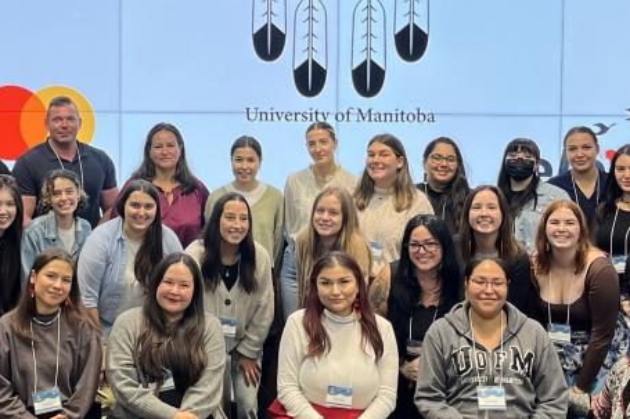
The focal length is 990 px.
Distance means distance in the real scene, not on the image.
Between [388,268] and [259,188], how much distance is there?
75cm

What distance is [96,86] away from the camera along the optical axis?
5.71m

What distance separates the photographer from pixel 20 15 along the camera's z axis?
5629mm

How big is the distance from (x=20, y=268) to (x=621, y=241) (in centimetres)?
240

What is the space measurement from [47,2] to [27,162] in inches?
61.4

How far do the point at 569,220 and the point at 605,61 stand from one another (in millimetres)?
2438

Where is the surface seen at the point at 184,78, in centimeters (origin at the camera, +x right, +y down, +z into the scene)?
(-76, -77, 576)

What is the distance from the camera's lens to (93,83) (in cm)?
570

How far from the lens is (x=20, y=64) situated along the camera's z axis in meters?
5.65

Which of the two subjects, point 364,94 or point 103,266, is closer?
point 103,266

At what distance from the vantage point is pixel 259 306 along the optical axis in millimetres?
3874

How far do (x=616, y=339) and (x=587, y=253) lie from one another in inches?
13.4

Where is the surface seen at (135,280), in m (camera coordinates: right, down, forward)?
(-0.70, 0.27, 3.81)

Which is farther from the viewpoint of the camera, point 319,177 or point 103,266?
point 319,177

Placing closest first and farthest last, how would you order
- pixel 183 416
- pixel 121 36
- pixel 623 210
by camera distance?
pixel 183 416 → pixel 623 210 → pixel 121 36

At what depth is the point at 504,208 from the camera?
386 centimetres

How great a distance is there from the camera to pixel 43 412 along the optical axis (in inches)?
131

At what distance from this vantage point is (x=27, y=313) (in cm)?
338

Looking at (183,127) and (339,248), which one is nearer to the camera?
(339,248)

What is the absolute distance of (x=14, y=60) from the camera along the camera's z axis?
5647mm

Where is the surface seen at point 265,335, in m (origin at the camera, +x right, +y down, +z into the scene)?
(-0.20, 0.49, 3.88)

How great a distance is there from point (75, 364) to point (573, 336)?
5.99 feet

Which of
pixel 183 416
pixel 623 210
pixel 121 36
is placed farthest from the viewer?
pixel 121 36
